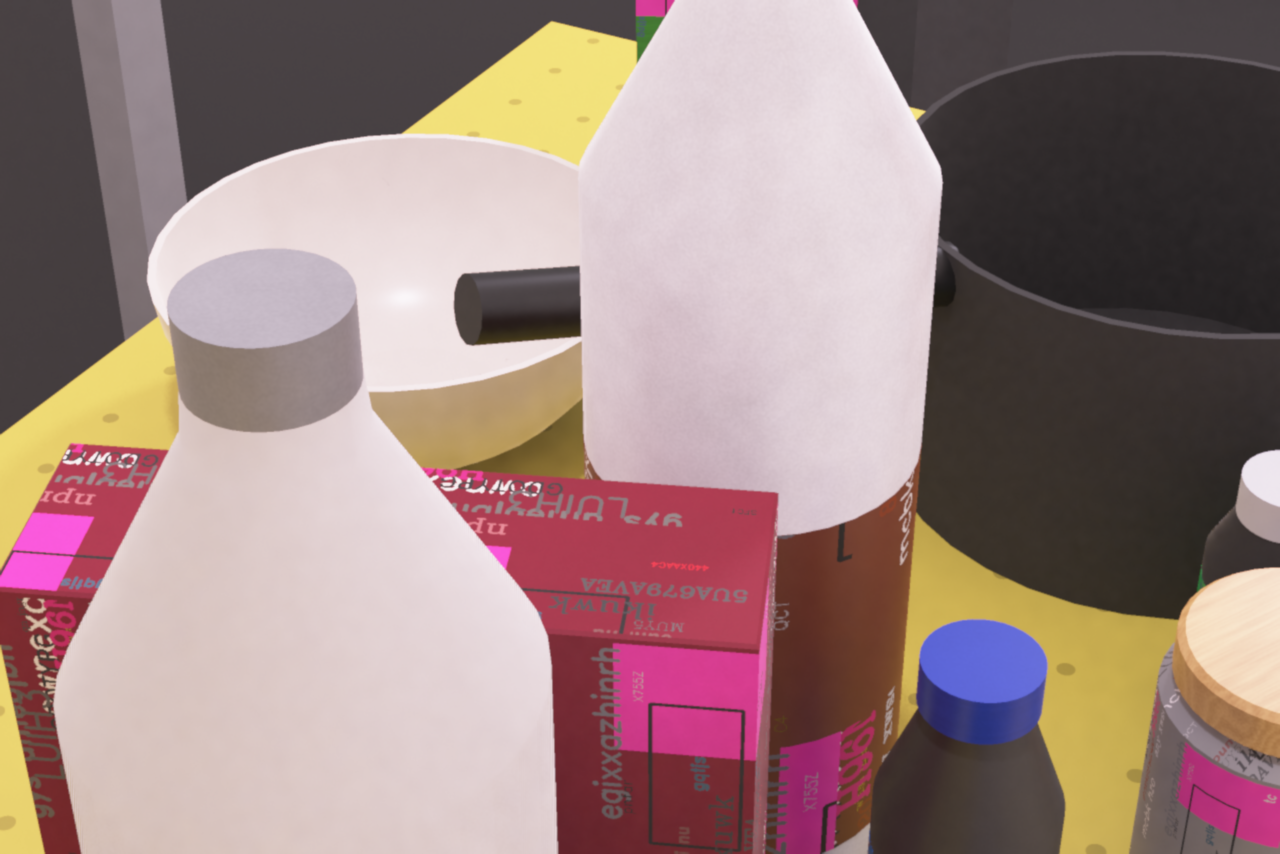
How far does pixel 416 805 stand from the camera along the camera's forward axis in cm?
38.5

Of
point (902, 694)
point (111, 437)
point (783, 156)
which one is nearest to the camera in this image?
point (783, 156)

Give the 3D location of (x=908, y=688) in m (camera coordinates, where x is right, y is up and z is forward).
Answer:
(0.088, -0.085, 0.759)

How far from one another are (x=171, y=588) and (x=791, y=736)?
26.6 cm

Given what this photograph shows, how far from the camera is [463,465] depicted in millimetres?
831

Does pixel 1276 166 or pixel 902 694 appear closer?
pixel 902 694

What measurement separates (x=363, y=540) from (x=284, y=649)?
0.022 meters

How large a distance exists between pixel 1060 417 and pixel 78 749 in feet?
1.415

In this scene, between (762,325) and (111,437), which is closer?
(762,325)

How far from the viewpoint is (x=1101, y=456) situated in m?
0.755

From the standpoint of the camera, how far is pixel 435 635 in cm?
38.8

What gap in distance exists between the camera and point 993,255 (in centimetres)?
91.0

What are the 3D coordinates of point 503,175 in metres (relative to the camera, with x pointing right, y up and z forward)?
(-0.054, 0.099, 0.921)

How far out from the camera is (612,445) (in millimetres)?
581

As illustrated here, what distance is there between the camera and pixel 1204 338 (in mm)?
719

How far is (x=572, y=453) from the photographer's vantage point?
0.866 metres

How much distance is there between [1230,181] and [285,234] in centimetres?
36.8

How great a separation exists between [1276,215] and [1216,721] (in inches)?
13.15

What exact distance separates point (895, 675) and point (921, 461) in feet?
0.650

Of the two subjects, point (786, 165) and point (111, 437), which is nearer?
point (786, 165)

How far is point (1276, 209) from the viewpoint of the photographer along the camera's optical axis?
2.935 feet

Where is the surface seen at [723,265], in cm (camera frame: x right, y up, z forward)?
(1.9, 3.7, 53.0)

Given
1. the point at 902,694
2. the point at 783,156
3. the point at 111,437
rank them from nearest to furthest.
the point at 783,156 < the point at 902,694 < the point at 111,437
